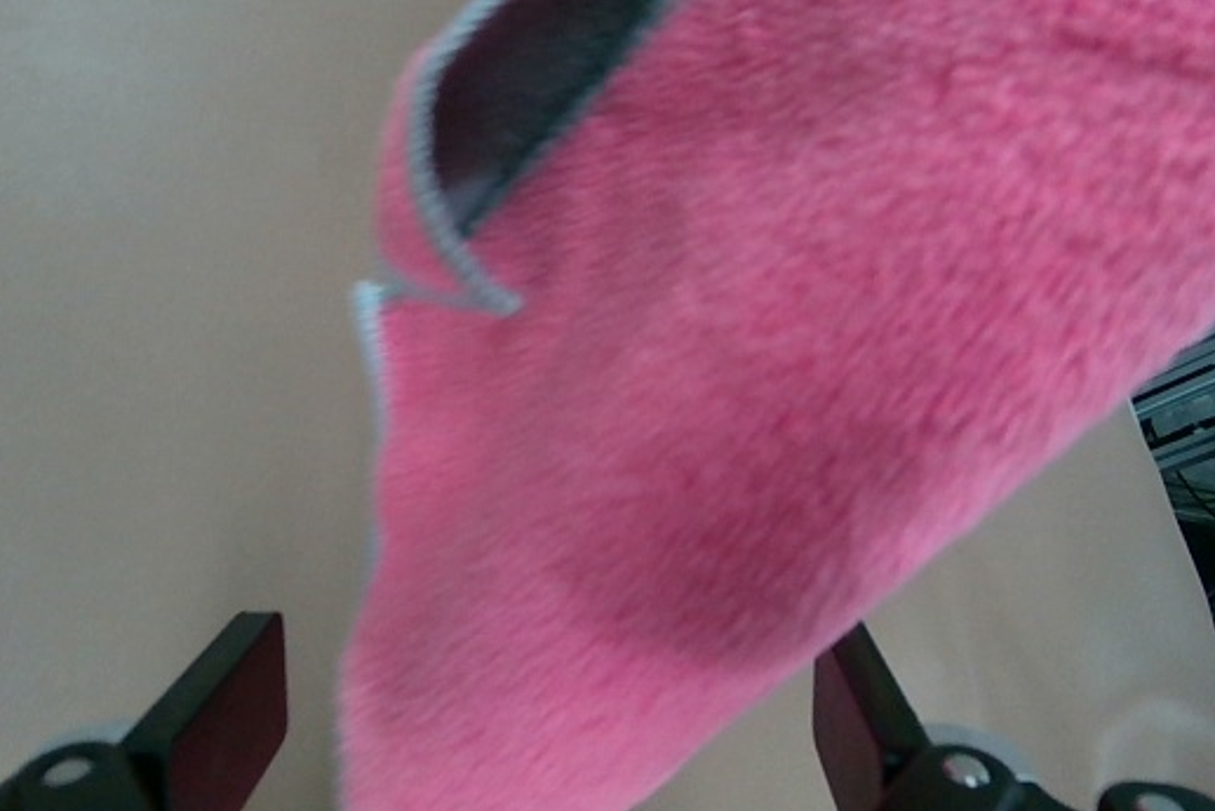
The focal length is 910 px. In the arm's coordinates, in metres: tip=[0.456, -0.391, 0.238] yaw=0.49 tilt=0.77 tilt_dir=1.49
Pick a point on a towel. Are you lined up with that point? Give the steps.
Towel: pixel (837, 327)
Where the gripper would land if lowered straight down: (554, 636)
Gap right in the picture ≈ 0.008 m
Gap up in the picture ≈ 0.028 m
Picture right, in the arm's axes = (cos(yaw), sin(yaw)) = (cos(0.49), sin(0.49)) = (0.882, 0.471)
Picture up, in the arm's axes = (-sin(yaw), cos(yaw)) = (-0.471, 0.882)
Move = gap right * picture right + gap up * picture up = 0.008 * (0.882, 0.471) + 0.028 * (-0.471, 0.882) = (-0.006, 0.028) m
New position = tip + move = (0.456, -0.391) + (-0.006, 0.028) = (0.450, -0.363) m
Distance to move = sqrt((-0.006)^2 + 0.028^2) = 0.029 m
Lined up (within 0.02 m)? 0.029 >= 0.02, so no
